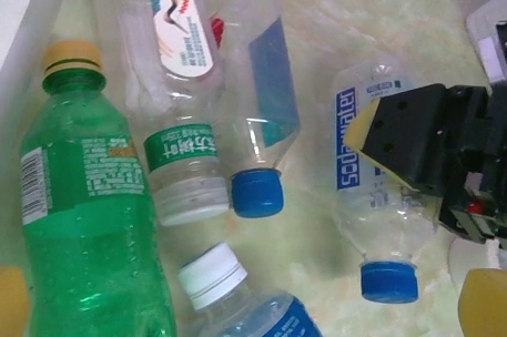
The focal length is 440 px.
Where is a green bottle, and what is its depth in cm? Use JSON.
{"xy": [94, 240], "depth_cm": 18.1}
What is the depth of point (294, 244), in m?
0.294
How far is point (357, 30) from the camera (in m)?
0.443
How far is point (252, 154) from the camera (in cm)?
25.8
